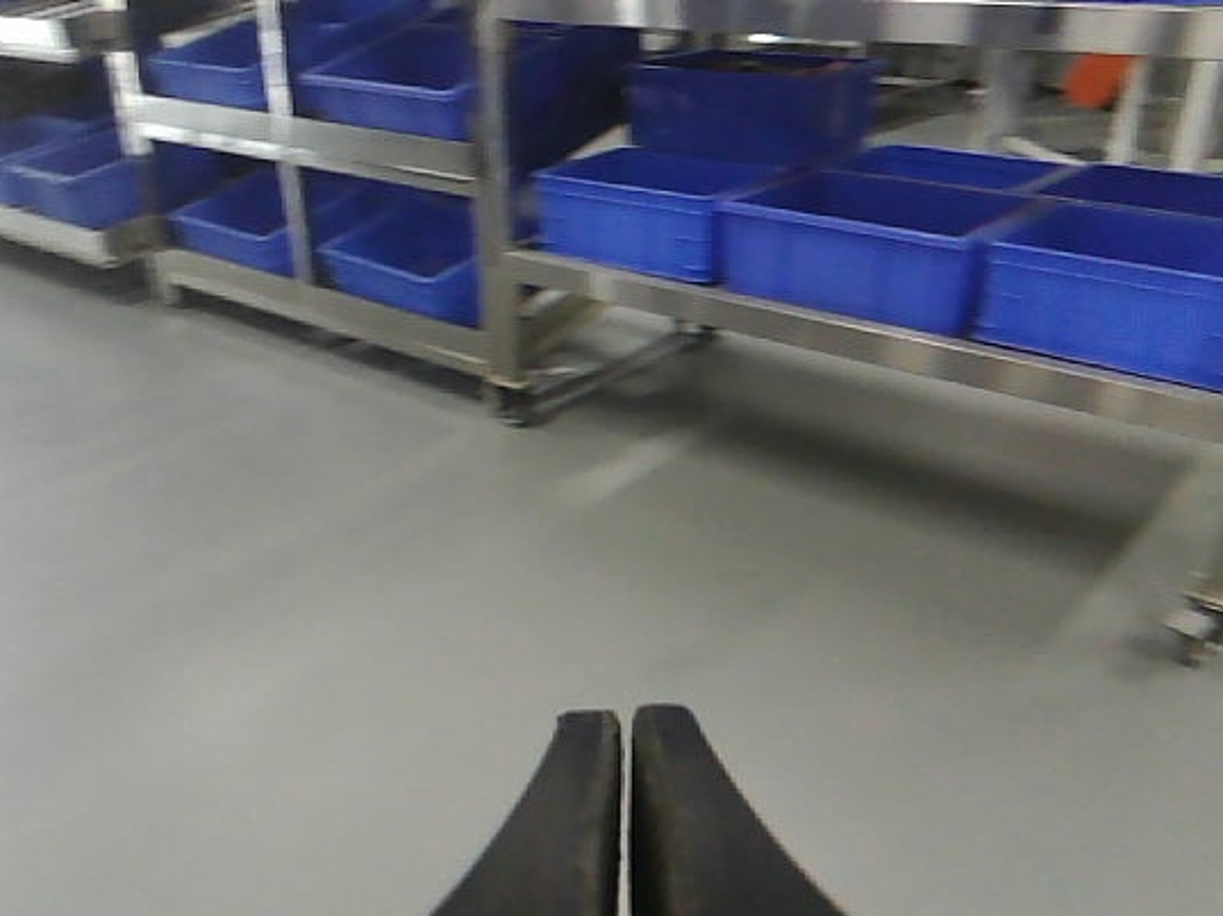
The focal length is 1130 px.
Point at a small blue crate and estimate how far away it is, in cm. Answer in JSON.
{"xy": [753, 107], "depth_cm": 226.2}
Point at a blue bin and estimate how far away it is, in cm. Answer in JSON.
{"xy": [1144, 294], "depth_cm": 160.4}
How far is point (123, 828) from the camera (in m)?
1.400
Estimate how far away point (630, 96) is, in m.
2.421
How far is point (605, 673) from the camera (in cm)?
166.0
